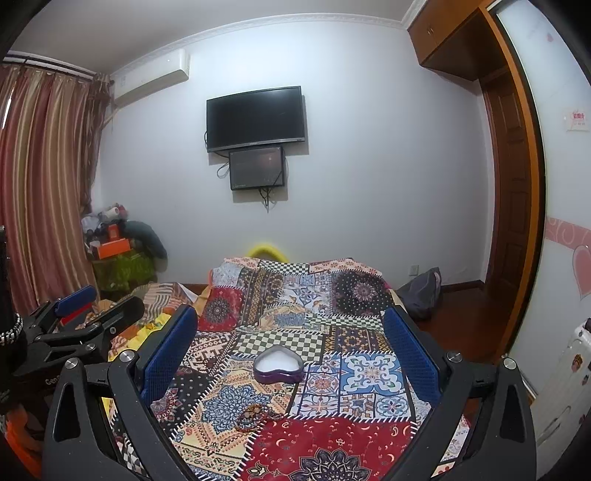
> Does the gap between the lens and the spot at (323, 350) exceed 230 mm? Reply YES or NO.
YES
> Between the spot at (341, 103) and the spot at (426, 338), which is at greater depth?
spot at (341, 103)
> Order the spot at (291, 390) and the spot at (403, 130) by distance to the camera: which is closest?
spot at (291, 390)
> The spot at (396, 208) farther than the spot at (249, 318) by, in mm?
777
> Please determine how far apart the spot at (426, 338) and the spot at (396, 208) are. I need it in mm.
1705
